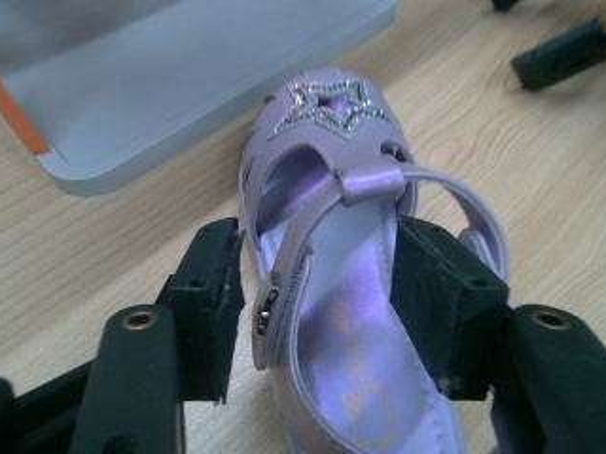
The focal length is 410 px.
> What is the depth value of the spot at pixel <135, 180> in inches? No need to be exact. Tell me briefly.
The camera depth at the spot at pixel <135, 180> is 7in.
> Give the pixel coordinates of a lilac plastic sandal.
<338, 275>
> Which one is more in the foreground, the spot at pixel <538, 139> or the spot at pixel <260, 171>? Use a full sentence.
Between the spot at pixel <538, 139> and the spot at pixel <260, 171>, the lens is nearest to the spot at pixel <260, 171>.
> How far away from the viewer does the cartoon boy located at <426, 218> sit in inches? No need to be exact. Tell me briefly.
I can't see the cartoon boy here.
